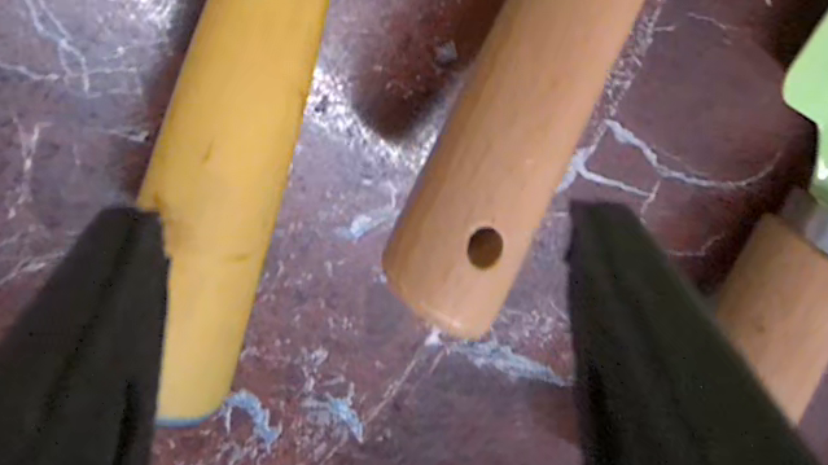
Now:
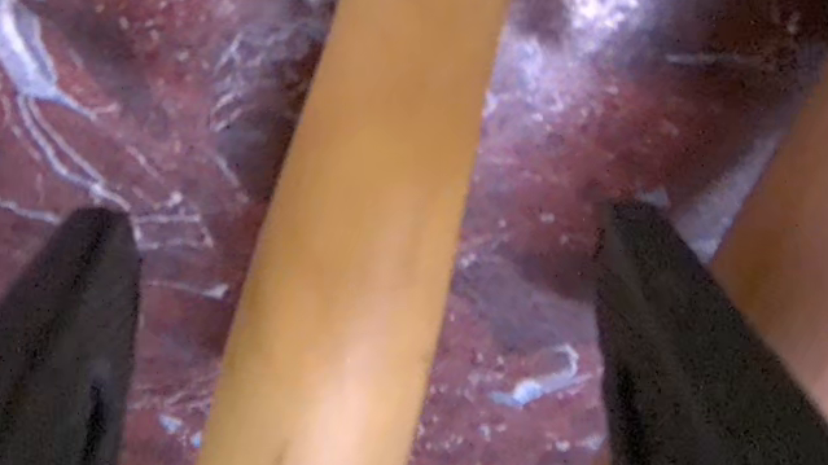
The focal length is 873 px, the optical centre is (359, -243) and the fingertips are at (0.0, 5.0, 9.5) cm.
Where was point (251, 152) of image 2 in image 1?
[179, 12]
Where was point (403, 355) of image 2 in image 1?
[288, 82]
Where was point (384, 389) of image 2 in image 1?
[275, 102]
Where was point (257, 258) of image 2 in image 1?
[199, 25]
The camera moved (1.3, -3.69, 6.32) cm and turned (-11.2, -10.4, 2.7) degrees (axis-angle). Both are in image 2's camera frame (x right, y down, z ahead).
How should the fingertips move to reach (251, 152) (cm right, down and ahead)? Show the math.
Match in image 1: (179, 12)
Lens distortion: small
Without the rotation = (179, 12) rotated by (11.2, 10.4, -2.7) degrees = (351, -165)
Disparity in y = -165 − 152 = -317 px
Pixels from centre = -165 − (-243) = 78 px
Depth = (focal length × move down − pixels from centre × move ahead) ÷ disparity = (873 × (-3.69) − 78 × 6.32) ÷ (-317) = (-3221.37 − 492.96) ÷ (-317) = -3714.33 ÷ (-317) = 11.7 cm
Right of the camera ≈ -1.5 cm
Down from the camera ≈ 5.0 cm
From the fingertips = (right, down, depth) − fingertips = (-1.5, 5.0, 11.7) − (0.0, 5.0, 9.5) = (-1.5, 0.0, 2.2) cm
Would the fingertips close on that exact spot? no
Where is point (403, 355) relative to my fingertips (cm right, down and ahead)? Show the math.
Match in image 1: (288, 82)
Lens distortion: small
Without the rotation = (288, 82) rotated by (11.2, 10.4, -2.7) degrees = (458, -102)
Disparity in y = -102 − 355 = -457 px
Pixels from centre = -102 − (-243) = 141 px
Depth = (focal length × move down − pixels from centre × move ahead) ÷ disparity = (873 × (-3.69) − 141 × 6.32) ÷ (-457) = (-3221.37 − 891.12) ÷ (-457) = -4112.49 ÷ (-457) = 9.0 cm
Right of the camera ≈ 0.5 cm
Down from the camera ≈ 5.8 cm
From the fingertips = (right, down, depth) − fingertips = (0.5, 5.8, 9.0) − (0.0, 5.0, 9.5) = (0.5, 0.8, -0.5) cm
Would the fingertips close on that exact spot? yes
